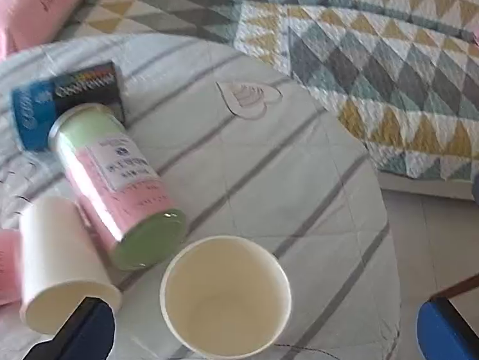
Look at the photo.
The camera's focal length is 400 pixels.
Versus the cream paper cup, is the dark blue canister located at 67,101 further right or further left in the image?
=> left
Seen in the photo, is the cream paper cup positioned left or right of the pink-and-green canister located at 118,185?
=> right
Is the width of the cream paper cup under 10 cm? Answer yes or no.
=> yes
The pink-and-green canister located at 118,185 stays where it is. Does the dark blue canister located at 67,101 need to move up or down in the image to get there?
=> down
